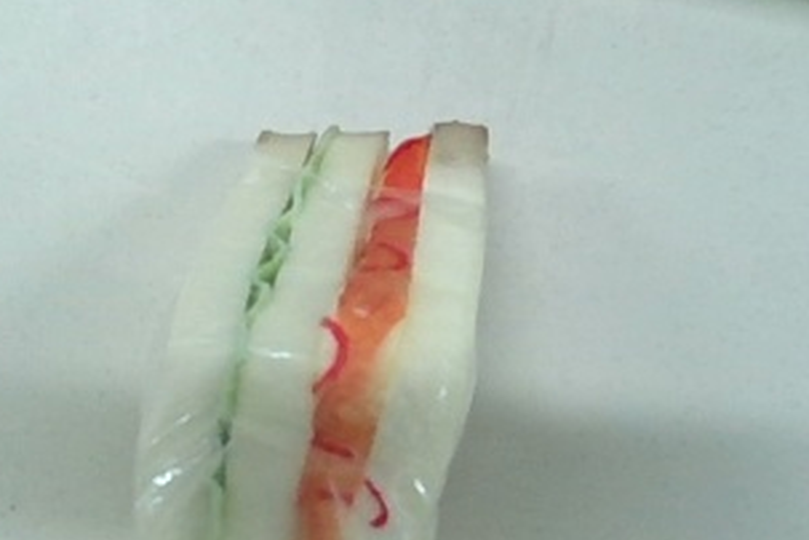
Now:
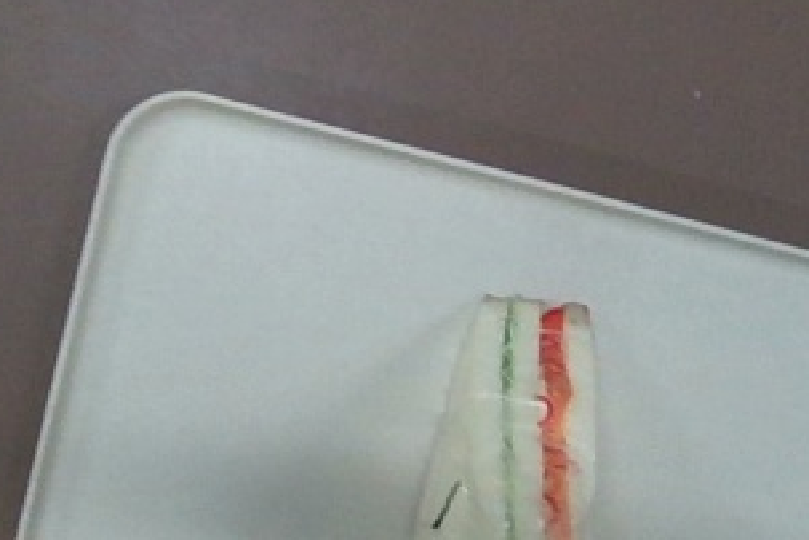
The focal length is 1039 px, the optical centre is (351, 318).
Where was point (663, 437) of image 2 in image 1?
[643, 383]
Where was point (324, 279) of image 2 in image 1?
out of view
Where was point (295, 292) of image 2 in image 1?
out of view
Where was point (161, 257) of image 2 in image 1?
out of view
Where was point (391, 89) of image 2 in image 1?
out of view
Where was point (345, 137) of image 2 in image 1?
out of view
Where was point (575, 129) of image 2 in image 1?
out of view
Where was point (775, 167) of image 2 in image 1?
out of view
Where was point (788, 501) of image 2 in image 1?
out of view
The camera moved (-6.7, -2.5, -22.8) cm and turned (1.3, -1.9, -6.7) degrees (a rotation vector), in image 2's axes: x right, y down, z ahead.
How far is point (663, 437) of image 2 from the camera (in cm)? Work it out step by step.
Match in image 1: (643, 383)
Lens distortion: small
Without the rotation = (643, 383) rotated by (-1.3, 1.9, 6.7) degrees = (670, 443)
Shift in x = 670 - 663 = 7 px, too small to triangulate
Depth by eye ≈ 45.4 cm
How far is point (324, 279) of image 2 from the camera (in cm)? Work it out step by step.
Match in image 1: out of view, so can't triangulate
Depth by eye ≈ 44.7 cm
